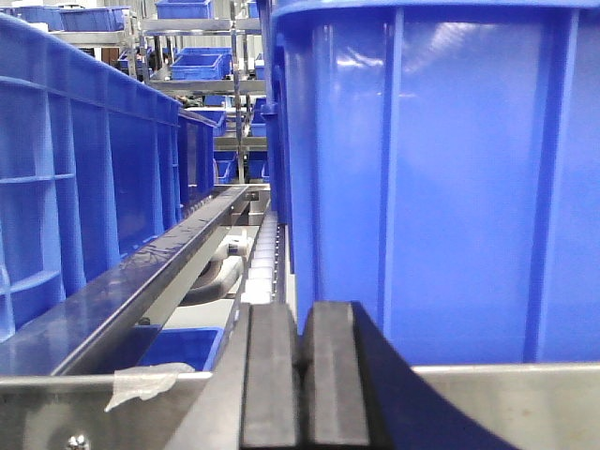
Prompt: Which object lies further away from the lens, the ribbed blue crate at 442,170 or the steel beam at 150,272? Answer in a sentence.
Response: From the camera's viewpoint, the farther of the ribbed blue crate at 442,170 and the steel beam at 150,272 is the steel beam.

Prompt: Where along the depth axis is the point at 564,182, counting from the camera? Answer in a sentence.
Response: Measured from the camera, the point at 564,182 is 19.4 centimetres away.

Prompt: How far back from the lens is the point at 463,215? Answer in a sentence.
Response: The point at 463,215 appears at a camera distance of 19.6 centimetres.

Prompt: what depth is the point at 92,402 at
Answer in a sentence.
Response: The camera is separated from the point at 92,402 by 18.1 centimetres.

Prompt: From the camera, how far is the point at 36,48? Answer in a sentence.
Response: From the viewpoint of this photo, the point at 36,48 is 25.6 centimetres away.

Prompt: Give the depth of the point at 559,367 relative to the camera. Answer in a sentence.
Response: The depth at the point at 559,367 is 19.0 centimetres.

